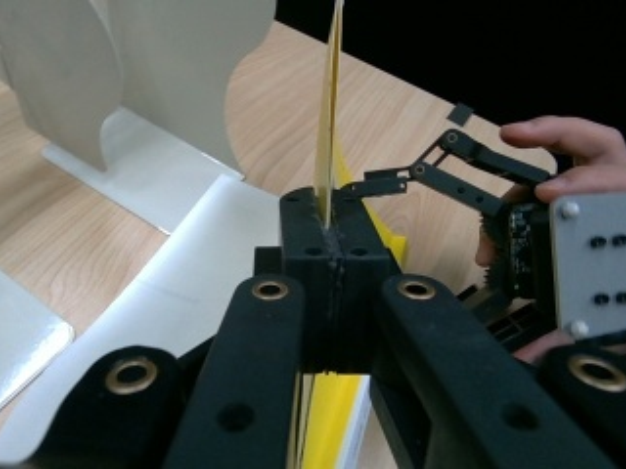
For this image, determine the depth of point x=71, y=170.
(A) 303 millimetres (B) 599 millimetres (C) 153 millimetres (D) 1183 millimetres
A
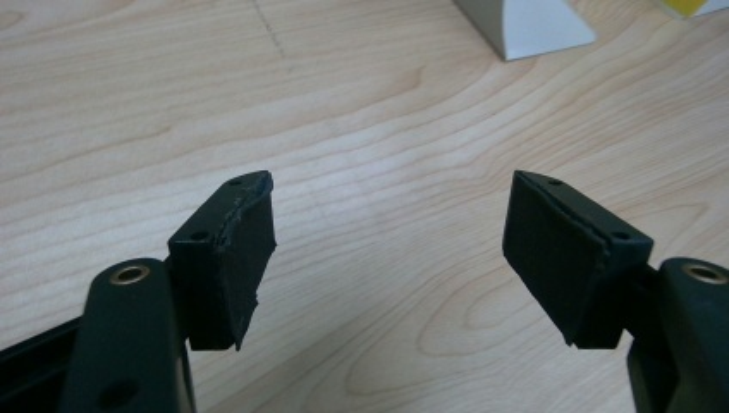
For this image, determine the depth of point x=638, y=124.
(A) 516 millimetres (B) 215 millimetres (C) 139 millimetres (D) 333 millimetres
B
